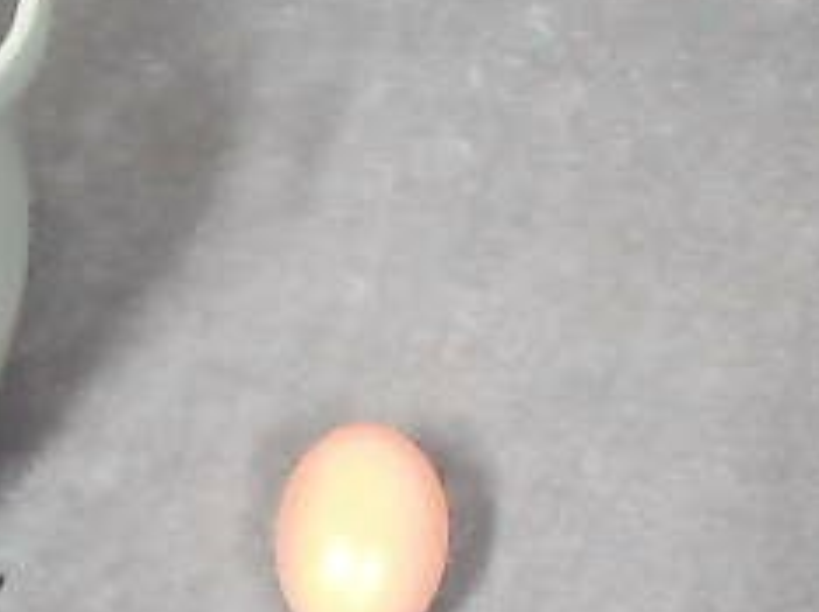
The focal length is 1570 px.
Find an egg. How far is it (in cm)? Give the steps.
Location: (365, 498)
Edge pixels: (274, 538), (446, 538)
Span in the image = 446 - 274 = 172 px
True span ~ 4.2 cm
Distance = focal length * true span / span in the image = 1570 * 4.2 / 172 = 38.3 cm
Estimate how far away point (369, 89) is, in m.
0.480
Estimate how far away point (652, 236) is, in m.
0.441
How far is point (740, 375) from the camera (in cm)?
41.7
